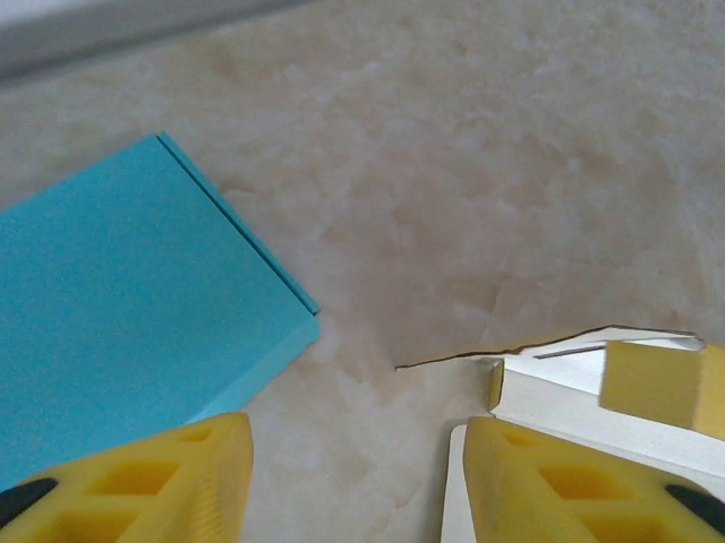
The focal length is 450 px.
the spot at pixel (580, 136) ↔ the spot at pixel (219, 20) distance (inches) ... 11
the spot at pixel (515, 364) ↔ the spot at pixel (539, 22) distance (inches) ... 13
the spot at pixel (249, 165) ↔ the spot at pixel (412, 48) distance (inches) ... 7
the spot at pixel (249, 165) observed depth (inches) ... 11
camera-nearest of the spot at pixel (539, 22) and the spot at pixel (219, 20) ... spot at pixel (219, 20)
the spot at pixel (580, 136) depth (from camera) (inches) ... 14
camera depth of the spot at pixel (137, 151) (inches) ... 9
